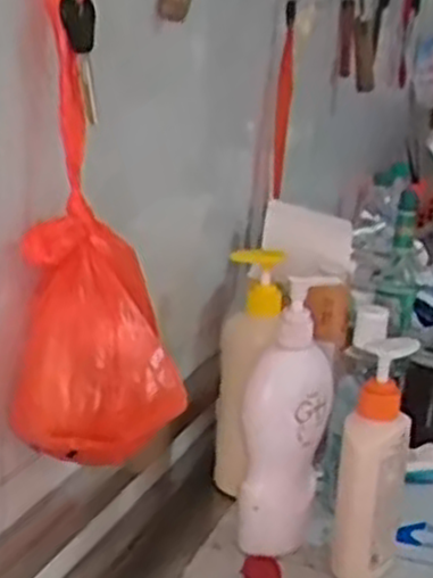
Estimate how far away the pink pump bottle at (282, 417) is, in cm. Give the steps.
Edges: (295, 276), (277, 559)
Physical size ≈ 22.0 cm
Apparent size = √((295 - 277)² + (559 - 276)²) = 284 px
Focal length ≈ 890 px
Distance = focal length × physical size / apparent size = 890 × 22.0 / 284 = 68.9 cm
